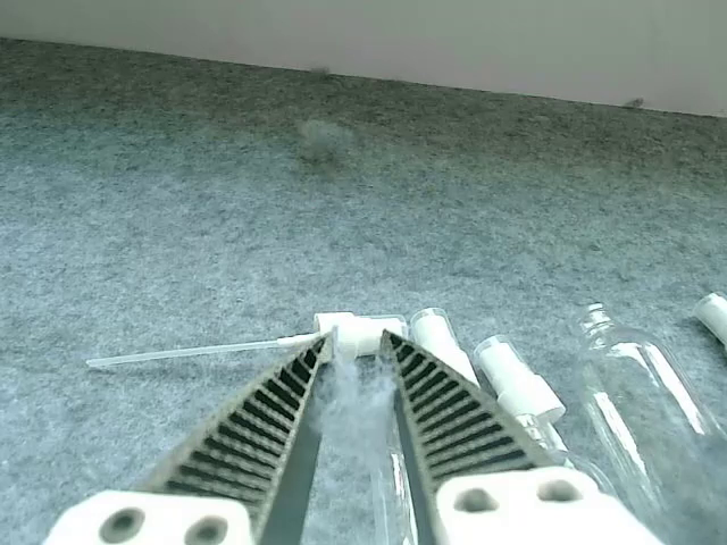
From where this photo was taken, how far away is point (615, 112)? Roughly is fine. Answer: 43 centimeters
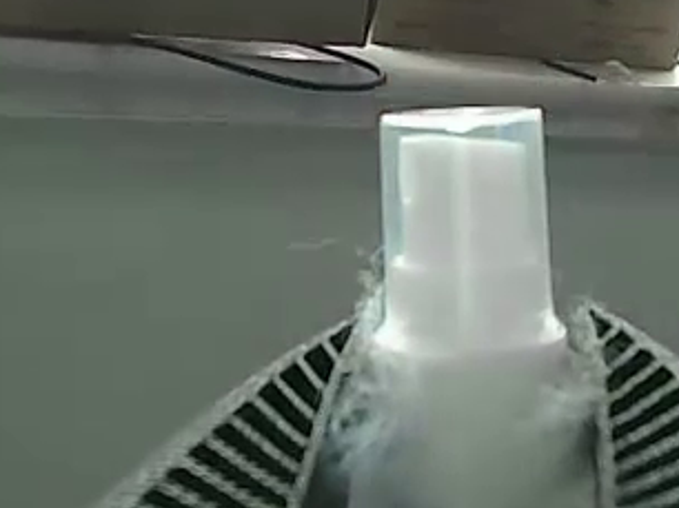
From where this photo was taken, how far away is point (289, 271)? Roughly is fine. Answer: 56 centimeters
